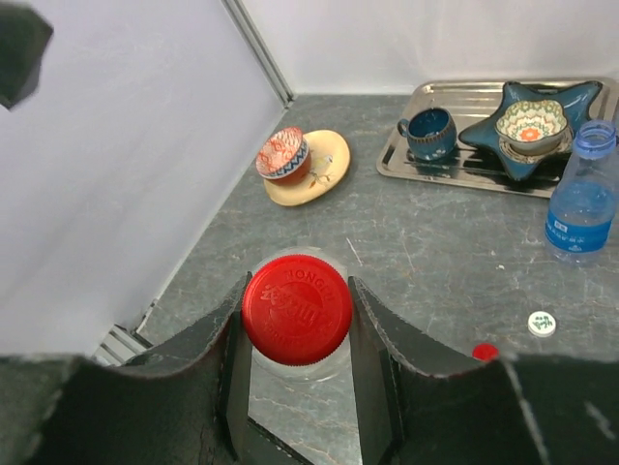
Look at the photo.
What is the depth value of pixel (62,167), in cm? A rough figure will do. Reply in plain English. Answer: The camera is 67 centimetres from pixel (62,167).
closest to cam between pixel (96,395) and pixel (276,77)? Reply in plain English. Answer: That would be pixel (96,395).
How far from the camera would you say pixel (301,127) is, in cm? A rough figure will do. Reply in plain English. Answer: Roughly 92 centimetres from the viewpoint.
Identify whichever of pixel (52,346) and pixel (310,82) lies farther from the camera. Reply in plain English. Answer: Probably pixel (310,82).
I'd like the distance from the camera to pixel (106,169). Measure in cm. A rough figure will do. Reply in plain English. Answer: Around 73 centimetres.
Pixel (301,127) is how far from pixel (310,82), in cm? A rough figure will do. Reply in plain English. Answer: About 14 centimetres, straight-line.
